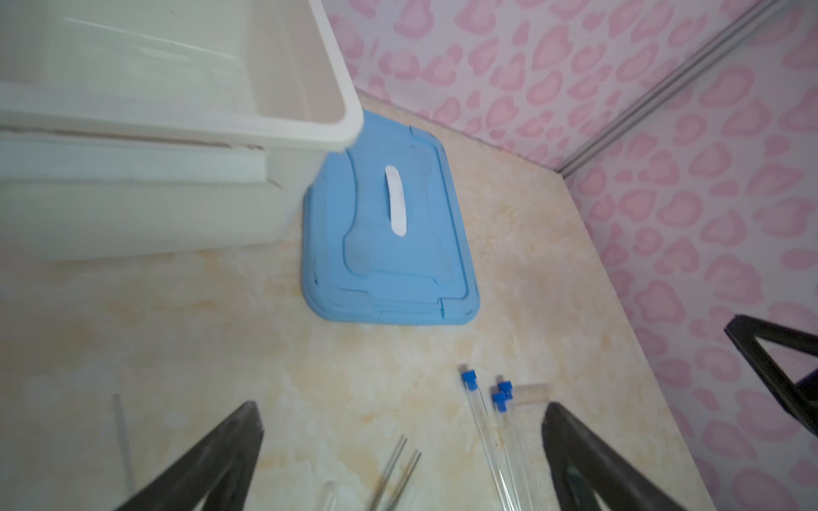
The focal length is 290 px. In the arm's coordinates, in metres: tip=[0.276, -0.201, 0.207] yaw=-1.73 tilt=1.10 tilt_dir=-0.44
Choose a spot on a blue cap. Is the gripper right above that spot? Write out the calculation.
Blue cap: at (470, 378)
Going straight down, the gripper lands at: (283, 439)
Error right in the picture: about 0.200 m
Error up in the picture: about 0.057 m
Picture right, in the arm's axes = (cos(yaw), sin(yaw)) = (cos(-1.73), sin(-1.73)) = (-0.159, -0.987)
Picture up, in the arm's axes = (-sin(yaw), cos(yaw)) = (0.987, -0.159)
Move = error right * picture right + error up * picture up = 0.200 * (-0.159, -0.987) + 0.057 * (0.987, -0.159) = (0.024, -0.206) m
Target = tip + move = (0.276, -0.201) + (0.024, -0.206) = (0.300, -0.407) m
Length of the move = sqrt(0.024^2 + (-0.206)^2) = 0.207 m
Lined up (within 0.02 m)? 0.207 >= 0.02, so no
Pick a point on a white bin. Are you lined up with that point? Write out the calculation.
White bin: at (177, 110)
Going straight down, the gripper lands at: (283, 439)
Error right in the picture: about -0.103 m
Error up in the picture: about 0.122 m
Picture right, in the arm's axes = (cos(yaw), sin(yaw)) = (cos(-1.73), sin(-1.73)) = (-0.159, -0.987)
Picture up, in the arm's axes = (-sin(yaw), cos(yaw)) = (0.987, -0.159)
Move = error right * picture right + error up * picture up = -0.103 * (-0.159, -0.987) + 0.122 * (0.987, -0.159) = (0.137, 0.082) m
Target = tip + move = (0.276, -0.201) + (0.137, 0.082) = (0.413, -0.119) m
Length of the move = sqrt(0.137^2 + 0.082^2) = 0.160 m
Lined up (within 0.02 m)? 0.160 >= 0.02, so no
